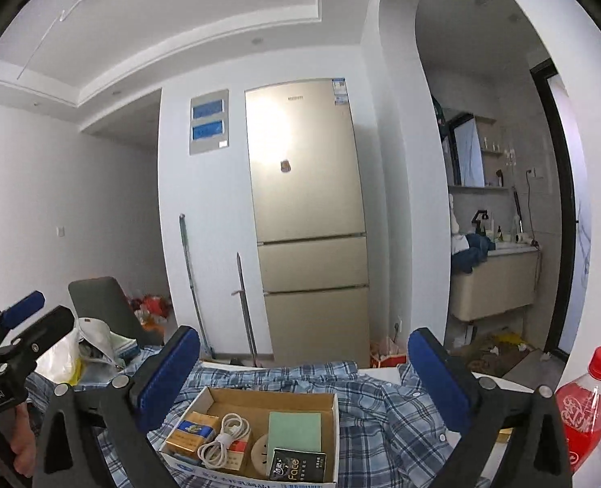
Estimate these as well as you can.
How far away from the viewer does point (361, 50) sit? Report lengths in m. ~1.46 m
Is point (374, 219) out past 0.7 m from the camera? yes
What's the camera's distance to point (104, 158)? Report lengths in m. ~2.24 m
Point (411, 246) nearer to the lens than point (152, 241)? yes
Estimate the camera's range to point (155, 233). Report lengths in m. ~3.25 m
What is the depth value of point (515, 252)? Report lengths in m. ~1.10 m
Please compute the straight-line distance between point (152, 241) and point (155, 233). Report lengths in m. ~0.14 m
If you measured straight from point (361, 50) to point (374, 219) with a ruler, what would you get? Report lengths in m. ~1.35 m
